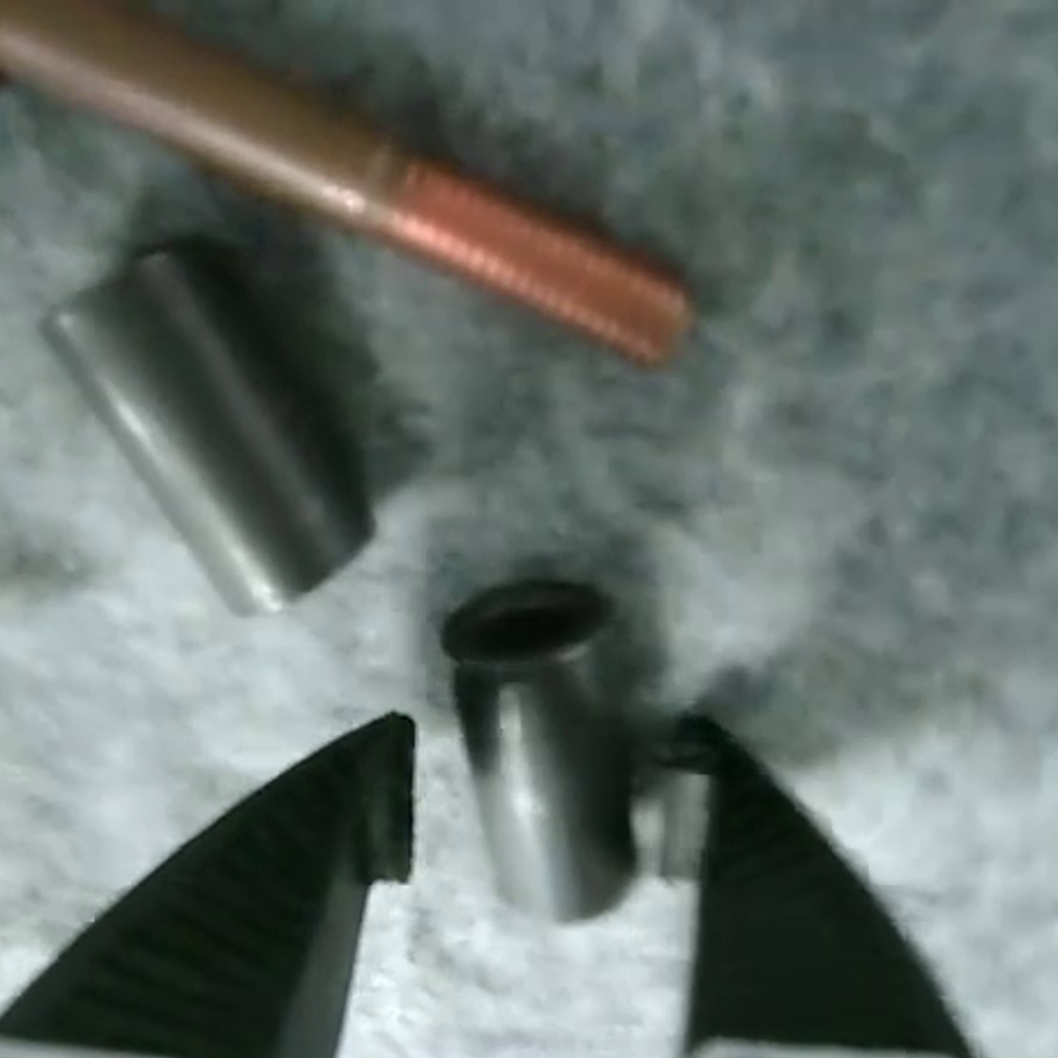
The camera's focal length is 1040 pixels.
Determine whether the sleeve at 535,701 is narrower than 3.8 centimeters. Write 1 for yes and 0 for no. 1
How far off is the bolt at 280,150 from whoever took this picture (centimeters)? About 7.6 centimeters.
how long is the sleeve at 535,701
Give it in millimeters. About 33 millimeters.
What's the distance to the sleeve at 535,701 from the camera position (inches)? About 3.6 inches.
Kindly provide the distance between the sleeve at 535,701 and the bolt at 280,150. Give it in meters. About 0.049 meters.
